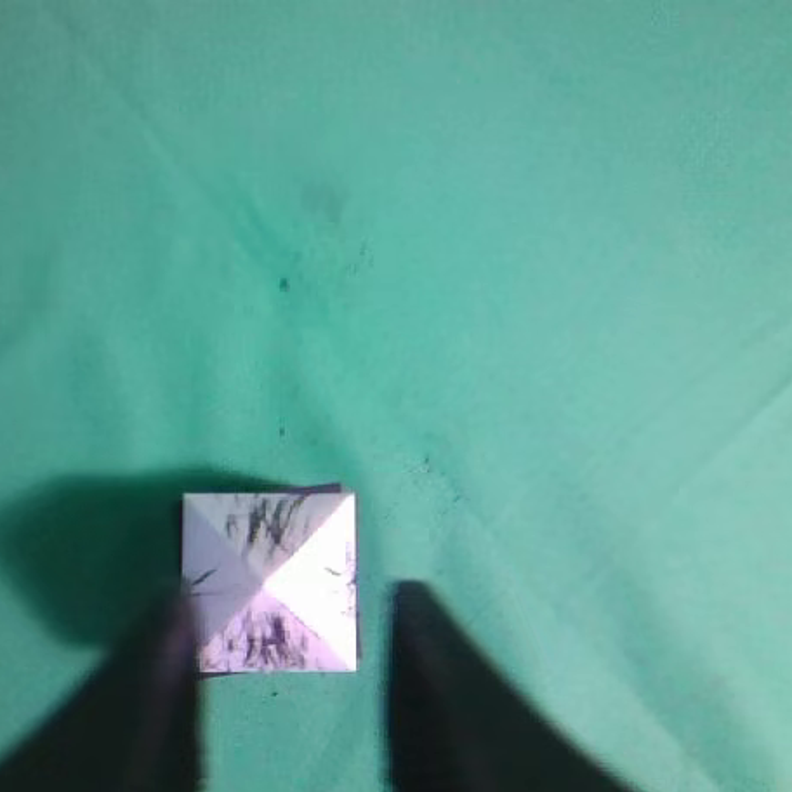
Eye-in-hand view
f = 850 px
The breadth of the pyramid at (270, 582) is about 5.8 cm.
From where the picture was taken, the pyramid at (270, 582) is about 29.2 cm away.
